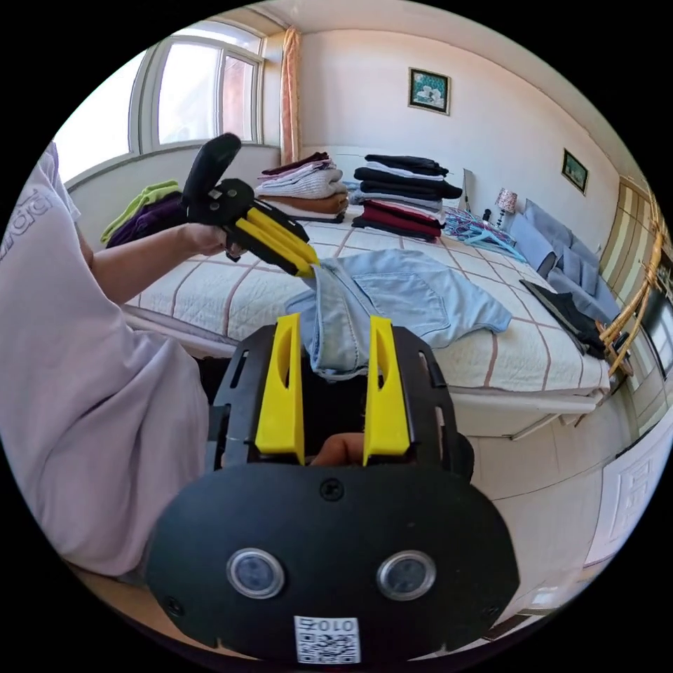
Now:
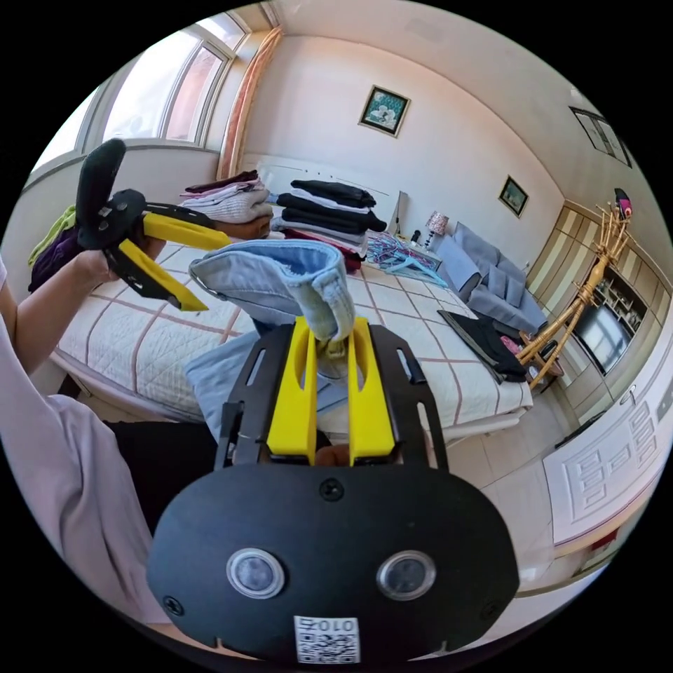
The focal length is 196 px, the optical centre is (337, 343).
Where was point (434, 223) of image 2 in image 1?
[503, 201]
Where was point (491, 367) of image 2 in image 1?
[575, 336]
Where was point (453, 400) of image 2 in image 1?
[543, 361]
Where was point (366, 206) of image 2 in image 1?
[440, 174]
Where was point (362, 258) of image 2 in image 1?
[441, 225]
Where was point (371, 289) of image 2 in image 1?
[454, 255]
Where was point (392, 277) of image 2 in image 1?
[471, 248]
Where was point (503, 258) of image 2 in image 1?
[576, 239]
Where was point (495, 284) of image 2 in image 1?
[571, 268]
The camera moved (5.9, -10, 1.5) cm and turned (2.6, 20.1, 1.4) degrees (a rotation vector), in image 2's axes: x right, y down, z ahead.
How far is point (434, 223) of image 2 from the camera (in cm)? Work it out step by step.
Match in image 1: (503, 201)
Lens distortion: too large to triangulate
Depth by eye ≈ 208.1 cm
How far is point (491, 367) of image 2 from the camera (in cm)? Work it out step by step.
Match in image 1: (575, 336)
Lens distortion: too large to triangulate
Depth by eye ≈ 54.9 cm
